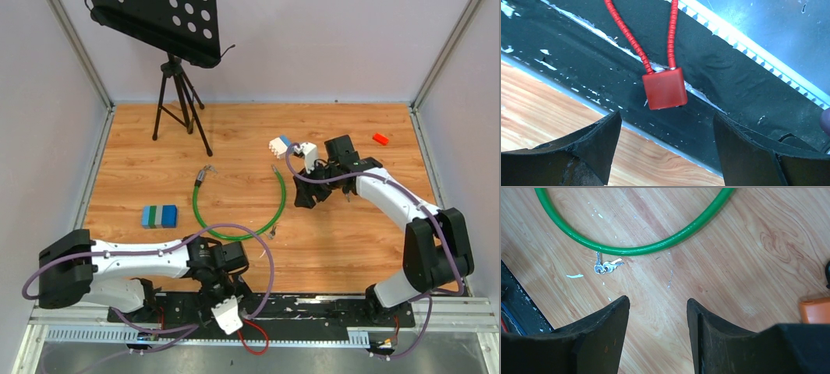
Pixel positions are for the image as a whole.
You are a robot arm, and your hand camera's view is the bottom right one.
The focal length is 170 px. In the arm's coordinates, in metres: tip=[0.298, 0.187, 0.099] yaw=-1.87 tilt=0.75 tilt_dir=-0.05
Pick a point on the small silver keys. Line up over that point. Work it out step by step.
Small silver keys: at (605, 266)
Going straight down, the gripper lands at: (673, 283)
Offset right in the picture ≈ -0.104 m
Offset up in the picture ≈ 0.022 m
Picture right, in the arm's axes = (cos(yaw), sin(yaw)) = (cos(-1.87), sin(-1.87)) = (-0.295, -0.956)
Picture up, in the arm's axes = (-sin(yaw), cos(yaw)) = (0.956, -0.295)
Move = offset right · picture right + offset up · picture up = -0.104 · (-0.295, -0.956) + 0.022 · (0.956, -0.295) = (0.052, 0.093) m
Target = tip + move = (0.298, 0.187) + (0.052, 0.093) = (0.350, 0.280) m
Distance to move = √(0.052² + 0.093²) = 0.107 m
Already lined up (within 0.02 m)? 0.107 ≥ 0.02, so no
